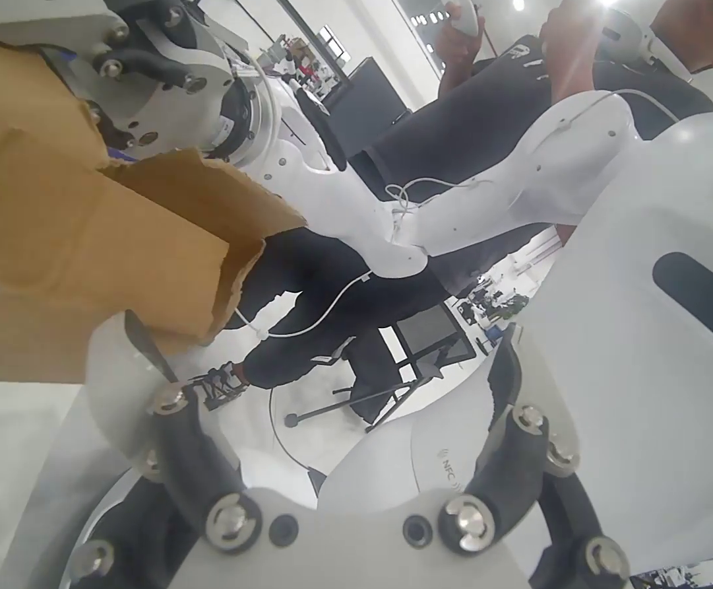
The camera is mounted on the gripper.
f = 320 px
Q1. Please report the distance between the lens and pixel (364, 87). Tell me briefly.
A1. 3328 mm or so.

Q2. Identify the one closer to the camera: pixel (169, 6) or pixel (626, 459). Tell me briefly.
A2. Pixel (169, 6) is closer.

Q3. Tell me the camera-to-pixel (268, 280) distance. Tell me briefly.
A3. Somewhere near 885 mm.

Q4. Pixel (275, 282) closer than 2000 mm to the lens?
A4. yes

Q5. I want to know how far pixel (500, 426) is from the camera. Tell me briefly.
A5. The depth is 87 mm.

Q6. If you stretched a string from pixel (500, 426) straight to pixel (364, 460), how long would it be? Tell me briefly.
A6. Just about 301 mm.

